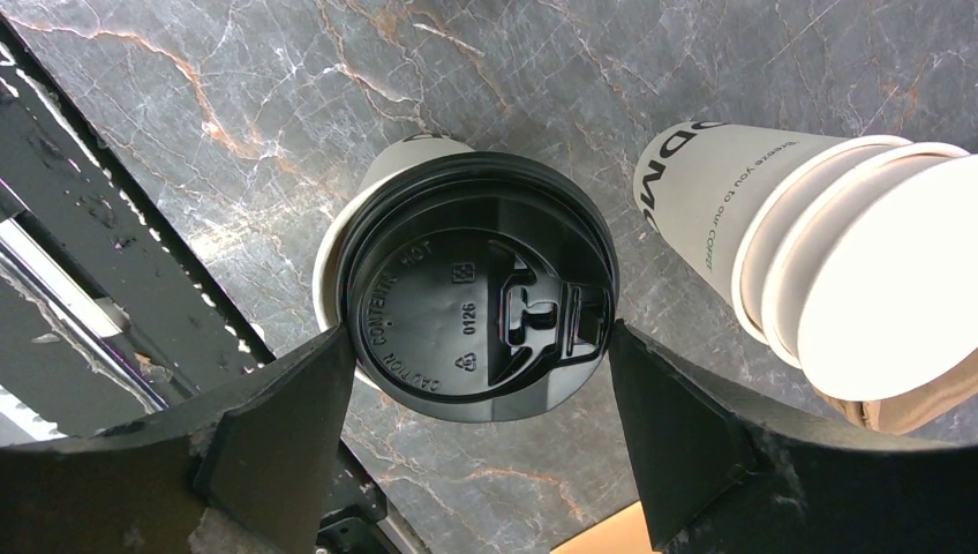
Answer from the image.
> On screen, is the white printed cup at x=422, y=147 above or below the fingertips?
above
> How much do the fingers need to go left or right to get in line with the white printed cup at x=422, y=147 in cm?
left 2.6 centimeters
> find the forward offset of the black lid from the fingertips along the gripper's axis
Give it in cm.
0.7 centimeters
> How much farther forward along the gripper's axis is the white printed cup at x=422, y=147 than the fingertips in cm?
9.7 centimeters
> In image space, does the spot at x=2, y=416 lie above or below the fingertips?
below
